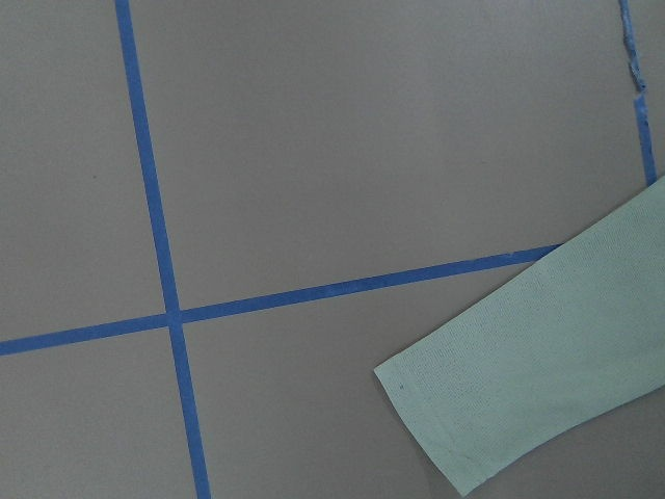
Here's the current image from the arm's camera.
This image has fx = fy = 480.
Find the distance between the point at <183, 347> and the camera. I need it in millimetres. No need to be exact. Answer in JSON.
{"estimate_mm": 359}
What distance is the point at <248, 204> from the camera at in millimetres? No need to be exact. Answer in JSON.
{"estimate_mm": 366}
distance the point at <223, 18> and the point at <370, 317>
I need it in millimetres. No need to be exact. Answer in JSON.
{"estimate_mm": 254}
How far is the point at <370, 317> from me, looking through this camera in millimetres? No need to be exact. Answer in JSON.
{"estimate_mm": 374}
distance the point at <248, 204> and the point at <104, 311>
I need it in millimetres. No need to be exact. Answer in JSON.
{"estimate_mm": 131}
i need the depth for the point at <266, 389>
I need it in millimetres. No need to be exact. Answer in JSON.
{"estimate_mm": 365}
